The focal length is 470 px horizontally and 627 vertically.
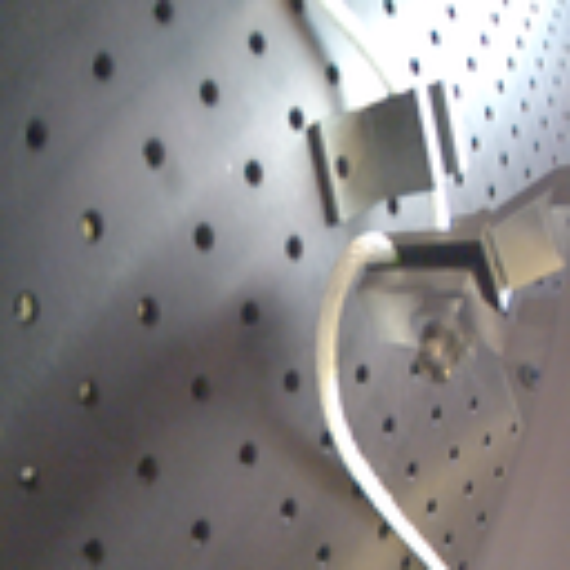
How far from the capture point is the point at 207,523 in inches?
5.64

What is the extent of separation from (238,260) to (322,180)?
43mm

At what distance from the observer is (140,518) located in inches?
5.07

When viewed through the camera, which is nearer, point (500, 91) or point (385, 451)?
point (385, 451)

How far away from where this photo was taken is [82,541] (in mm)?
118

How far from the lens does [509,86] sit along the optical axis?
10.42 inches

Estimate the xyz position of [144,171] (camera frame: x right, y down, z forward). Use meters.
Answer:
(-0.040, -0.025, 0.131)

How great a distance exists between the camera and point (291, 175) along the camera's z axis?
16.2cm

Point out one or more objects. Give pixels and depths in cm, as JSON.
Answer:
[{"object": "fixture", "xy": [389, 149], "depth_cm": 17.6}]

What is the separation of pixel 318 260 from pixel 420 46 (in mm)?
104

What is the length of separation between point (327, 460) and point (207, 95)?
109 millimetres

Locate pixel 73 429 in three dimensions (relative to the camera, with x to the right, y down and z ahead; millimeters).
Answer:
(-57, 30, 118)

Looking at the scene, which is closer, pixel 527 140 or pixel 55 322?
pixel 55 322

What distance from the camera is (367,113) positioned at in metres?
0.179

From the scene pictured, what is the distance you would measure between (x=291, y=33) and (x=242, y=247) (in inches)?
2.50

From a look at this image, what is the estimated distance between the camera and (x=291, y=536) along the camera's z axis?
0.528 feet

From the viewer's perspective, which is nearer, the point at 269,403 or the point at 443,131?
the point at 269,403

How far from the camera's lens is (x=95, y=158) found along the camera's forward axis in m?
0.123
